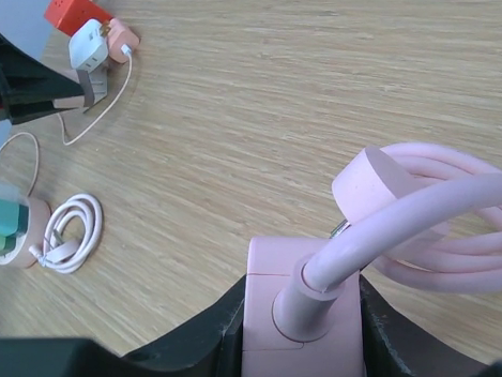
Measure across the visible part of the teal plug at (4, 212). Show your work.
True size ≈ 4.4 cm
Edges: (0, 234), (7, 201)
Size in the image = √((7 − 0)² + (234 − 201)²) = 34 px
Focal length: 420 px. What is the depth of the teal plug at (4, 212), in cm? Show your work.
Distance = focal length × true size / size in the image = 420 × 4.4 / 34 = 54.4 cm
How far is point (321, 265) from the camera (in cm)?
9.0
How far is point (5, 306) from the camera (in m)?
0.588
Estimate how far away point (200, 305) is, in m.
0.404
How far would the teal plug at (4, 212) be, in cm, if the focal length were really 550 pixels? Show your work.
Distance = focal length × true size / size in the image = 550 × 4.4 / 34 = 71.2 cm
